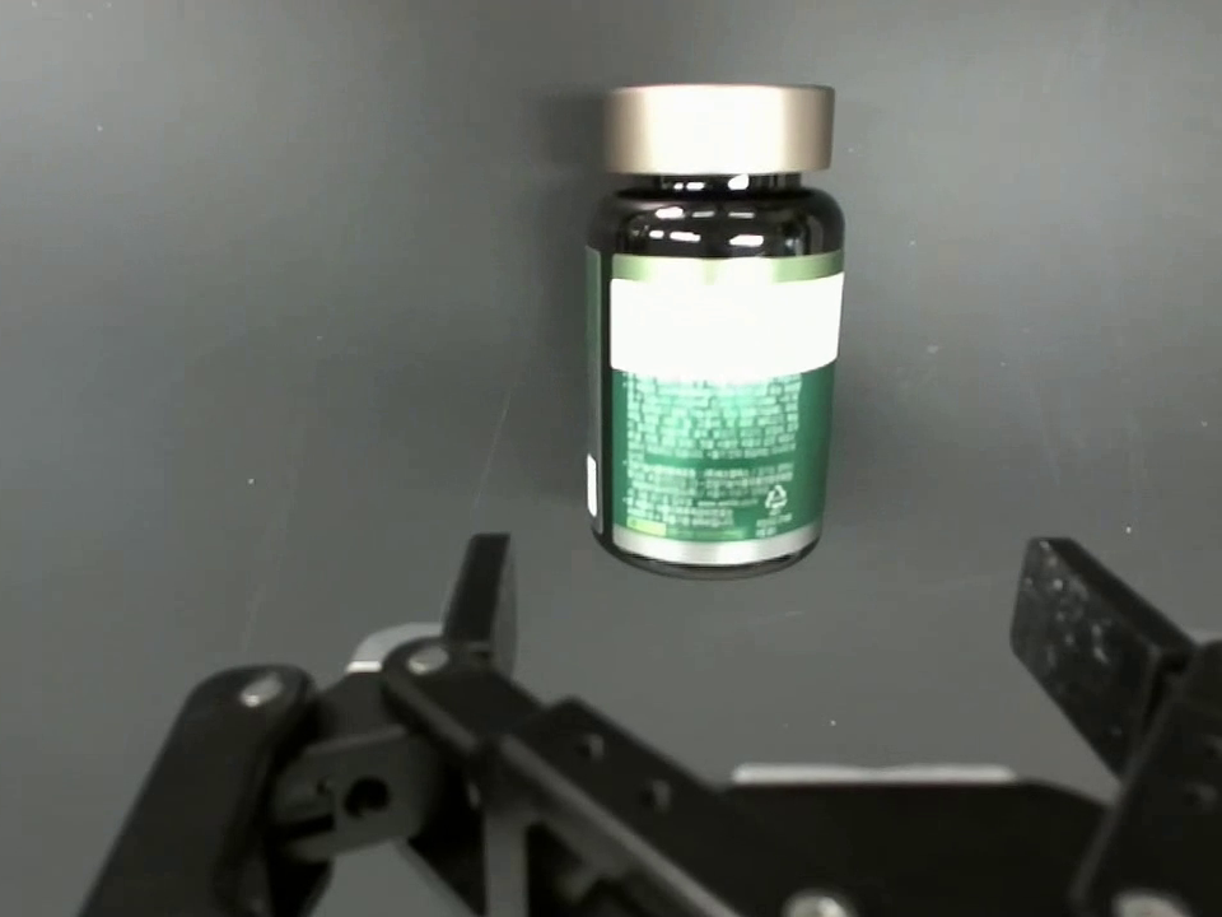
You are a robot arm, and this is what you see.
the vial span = 116 mm
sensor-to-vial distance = 212 mm
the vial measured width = 61 mm
